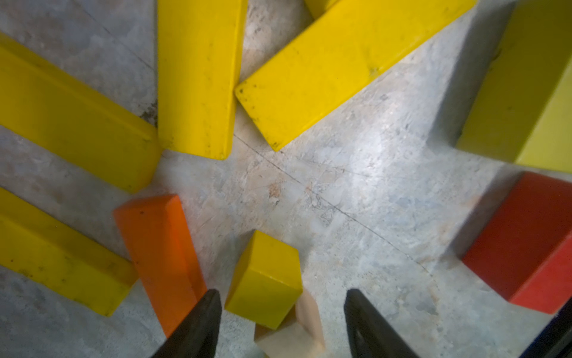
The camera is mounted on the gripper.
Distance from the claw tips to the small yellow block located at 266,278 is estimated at 0.012 m.
